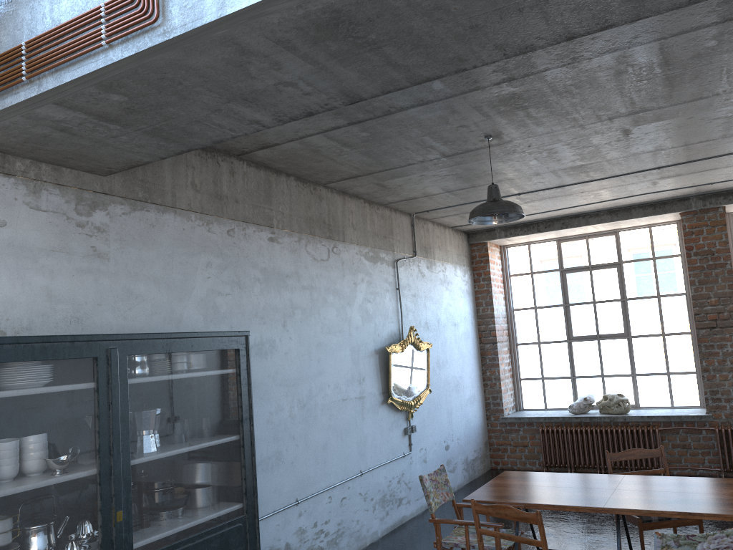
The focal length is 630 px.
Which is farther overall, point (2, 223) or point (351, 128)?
point (351, 128)

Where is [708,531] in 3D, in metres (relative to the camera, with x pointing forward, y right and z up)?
(6.44, 3.47, -2.60)

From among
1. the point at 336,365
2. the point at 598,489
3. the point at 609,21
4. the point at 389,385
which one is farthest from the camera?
the point at 389,385

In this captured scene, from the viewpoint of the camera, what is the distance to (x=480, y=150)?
239 inches

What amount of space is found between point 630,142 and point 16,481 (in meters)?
5.76

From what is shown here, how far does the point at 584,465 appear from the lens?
9460 millimetres

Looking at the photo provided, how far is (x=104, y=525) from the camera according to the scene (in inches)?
135

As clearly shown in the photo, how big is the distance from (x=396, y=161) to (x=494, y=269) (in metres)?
5.02

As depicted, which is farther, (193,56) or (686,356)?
(686,356)

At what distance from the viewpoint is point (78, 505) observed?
334 cm

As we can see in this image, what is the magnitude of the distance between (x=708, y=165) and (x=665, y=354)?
3598mm

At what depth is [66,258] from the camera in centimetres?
409

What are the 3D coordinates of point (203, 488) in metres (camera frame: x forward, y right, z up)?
(4.12, -1.06, -1.39)

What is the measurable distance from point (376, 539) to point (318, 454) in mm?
1492

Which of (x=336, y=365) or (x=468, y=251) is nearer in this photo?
(x=336, y=365)

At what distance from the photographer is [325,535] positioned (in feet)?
20.2

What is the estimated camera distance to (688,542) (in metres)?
3.43

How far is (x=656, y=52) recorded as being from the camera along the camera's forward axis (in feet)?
13.7

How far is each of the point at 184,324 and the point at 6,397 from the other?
1.86 metres

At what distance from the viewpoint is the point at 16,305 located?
3762mm

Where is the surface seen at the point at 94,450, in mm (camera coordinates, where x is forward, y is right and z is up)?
(3462, -1485, -958)

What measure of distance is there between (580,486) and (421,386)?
342cm

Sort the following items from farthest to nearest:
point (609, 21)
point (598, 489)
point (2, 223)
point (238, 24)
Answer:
point (598, 489)
point (2, 223)
point (609, 21)
point (238, 24)
